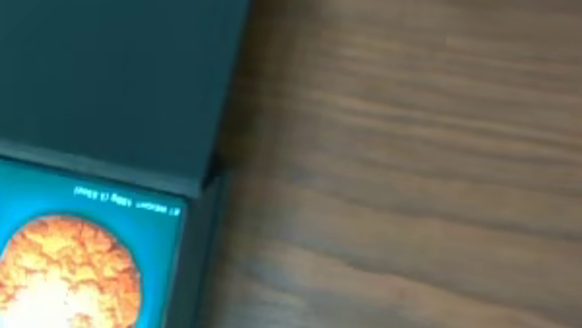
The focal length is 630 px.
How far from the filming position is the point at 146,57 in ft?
0.627

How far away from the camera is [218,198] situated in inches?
9.99

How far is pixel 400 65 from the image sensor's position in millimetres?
258

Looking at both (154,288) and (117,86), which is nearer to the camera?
(117,86)

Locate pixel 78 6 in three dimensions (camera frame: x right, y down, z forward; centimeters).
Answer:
(-6.9, -5.1, 19.6)

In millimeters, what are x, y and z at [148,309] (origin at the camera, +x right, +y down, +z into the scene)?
(-51, 51, 219)

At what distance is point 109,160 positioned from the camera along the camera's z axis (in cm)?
18.0

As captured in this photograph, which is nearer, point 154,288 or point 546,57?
point 154,288

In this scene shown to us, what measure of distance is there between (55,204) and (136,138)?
5.7cm

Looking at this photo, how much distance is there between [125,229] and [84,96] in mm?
54

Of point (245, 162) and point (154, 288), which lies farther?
point (245, 162)

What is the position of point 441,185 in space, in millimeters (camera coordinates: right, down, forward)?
(58, 8, 263)

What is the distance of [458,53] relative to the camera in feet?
0.843

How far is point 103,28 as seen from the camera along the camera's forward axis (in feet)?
0.636

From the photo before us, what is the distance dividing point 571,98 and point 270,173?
11.8 centimetres

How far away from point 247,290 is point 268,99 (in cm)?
8.0

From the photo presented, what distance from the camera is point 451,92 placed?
0.848 ft

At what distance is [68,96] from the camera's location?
18.6 cm

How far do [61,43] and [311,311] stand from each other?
0.492 ft

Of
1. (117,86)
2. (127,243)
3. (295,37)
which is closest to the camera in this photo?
(117,86)

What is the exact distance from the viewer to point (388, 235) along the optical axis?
265 millimetres

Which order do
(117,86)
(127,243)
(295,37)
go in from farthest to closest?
(295,37) → (127,243) → (117,86)

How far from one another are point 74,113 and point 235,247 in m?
0.104
